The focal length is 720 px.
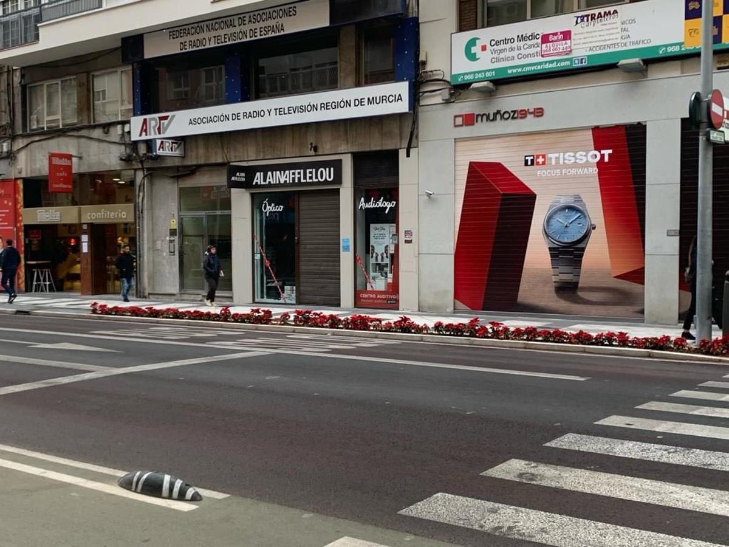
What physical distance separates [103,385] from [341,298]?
11.9 metres

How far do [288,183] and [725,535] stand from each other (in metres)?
18.2

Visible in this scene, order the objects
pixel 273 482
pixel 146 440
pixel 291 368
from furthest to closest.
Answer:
pixel 291 368, pixel 146 440, pixel 273 482

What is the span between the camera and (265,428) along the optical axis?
6996mm

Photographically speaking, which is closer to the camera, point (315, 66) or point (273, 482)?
point (273, 482)

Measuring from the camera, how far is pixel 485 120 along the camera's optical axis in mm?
18188

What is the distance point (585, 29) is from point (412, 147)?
17.0 feet

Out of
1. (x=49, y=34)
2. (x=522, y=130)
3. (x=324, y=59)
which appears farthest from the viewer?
(x=49, y=34)

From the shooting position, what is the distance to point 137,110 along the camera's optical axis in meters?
24.5

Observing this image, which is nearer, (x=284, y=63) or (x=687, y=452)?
(x=687, y=452)

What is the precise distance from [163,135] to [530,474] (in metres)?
20.4

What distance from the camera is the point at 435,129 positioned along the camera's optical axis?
19.0m

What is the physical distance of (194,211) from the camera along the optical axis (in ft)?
78.7

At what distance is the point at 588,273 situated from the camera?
17000 millimetres

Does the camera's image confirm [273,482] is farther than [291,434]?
No

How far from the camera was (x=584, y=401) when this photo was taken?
8109mm

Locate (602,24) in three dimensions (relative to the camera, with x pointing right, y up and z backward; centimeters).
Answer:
(539, 562, -1633)

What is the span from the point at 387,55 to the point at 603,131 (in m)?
6.52

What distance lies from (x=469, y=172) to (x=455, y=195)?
0.69m

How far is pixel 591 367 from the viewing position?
35.3 feet

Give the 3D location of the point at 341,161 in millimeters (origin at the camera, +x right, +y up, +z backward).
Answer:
(-660, 3146, -20391)

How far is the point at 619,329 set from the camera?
15312mm

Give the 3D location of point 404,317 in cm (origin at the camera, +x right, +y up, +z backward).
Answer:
(86, -93, -1534)
